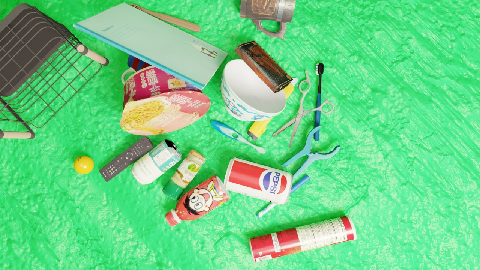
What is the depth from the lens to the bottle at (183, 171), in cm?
73.6
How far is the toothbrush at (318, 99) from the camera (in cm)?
73.9
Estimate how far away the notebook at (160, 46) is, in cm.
67.7
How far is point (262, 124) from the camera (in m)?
0.73
